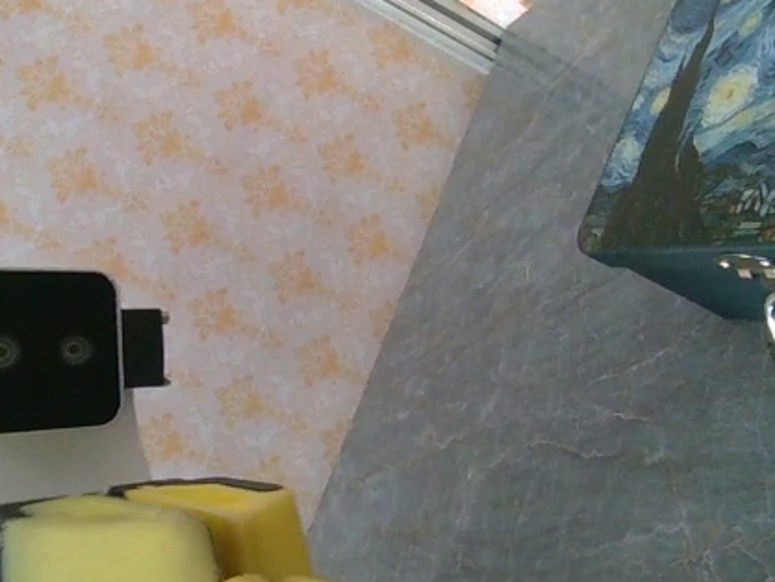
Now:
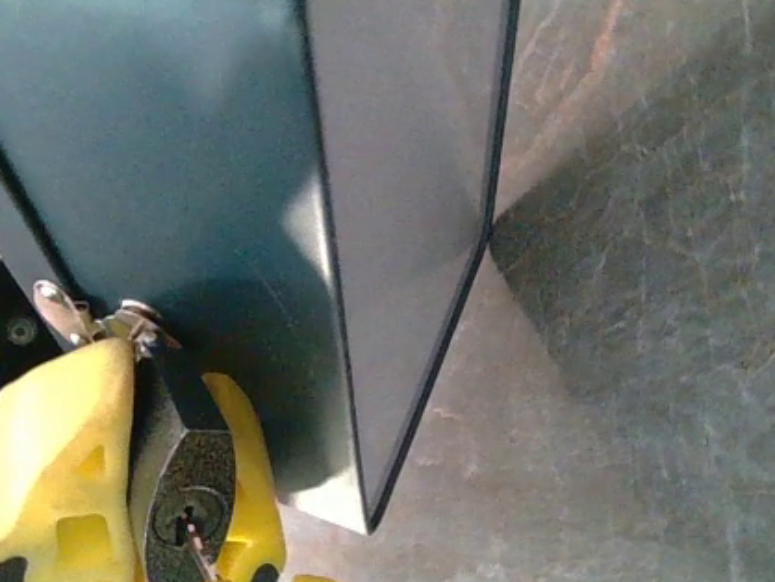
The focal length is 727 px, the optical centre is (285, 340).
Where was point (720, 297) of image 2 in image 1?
out of view
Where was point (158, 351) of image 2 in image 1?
moved
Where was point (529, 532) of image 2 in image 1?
[725, 495]
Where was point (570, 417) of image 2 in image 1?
out of view
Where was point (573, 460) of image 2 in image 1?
out of view
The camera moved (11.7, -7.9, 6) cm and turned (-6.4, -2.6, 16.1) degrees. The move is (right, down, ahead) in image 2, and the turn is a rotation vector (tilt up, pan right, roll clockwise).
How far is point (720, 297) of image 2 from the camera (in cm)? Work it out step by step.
Same point in image 1: out of view, so can't triangulate
Depth ≈ 15.1 cm
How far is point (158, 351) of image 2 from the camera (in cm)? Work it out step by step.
Same point in image 1: it moved, so can't triangulate
Depth ≈ 12.2 cm
